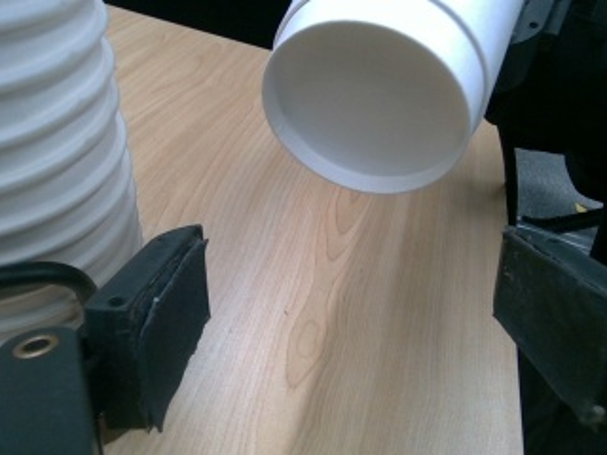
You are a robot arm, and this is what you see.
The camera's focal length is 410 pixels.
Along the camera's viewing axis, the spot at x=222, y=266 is 28.0 centimetres out.
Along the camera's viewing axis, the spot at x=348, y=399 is 23.0 centimetres out.
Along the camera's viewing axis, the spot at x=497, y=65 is 11.2 centimetres out.
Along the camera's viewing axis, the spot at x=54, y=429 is 5.1 centimetres out.
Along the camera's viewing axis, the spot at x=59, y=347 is 6.5 centimetres out.
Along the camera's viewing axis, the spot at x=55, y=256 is 12.1 centimetres out.
